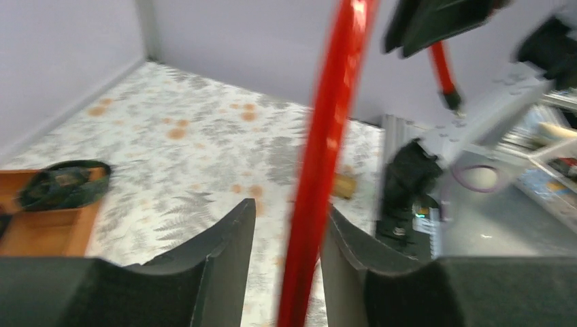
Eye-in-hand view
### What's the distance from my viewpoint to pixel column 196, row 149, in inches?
Approximately 25.5 inches.

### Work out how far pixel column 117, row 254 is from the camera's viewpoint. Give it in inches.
I'd estimate 18.4 inches.

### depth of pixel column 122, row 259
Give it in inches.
Maybe 18.2 inches.

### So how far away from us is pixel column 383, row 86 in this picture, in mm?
The camera is 799 millimetres from pixel column 383, row 86.

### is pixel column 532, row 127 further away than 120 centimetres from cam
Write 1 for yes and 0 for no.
0

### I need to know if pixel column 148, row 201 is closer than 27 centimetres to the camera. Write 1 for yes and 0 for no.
0

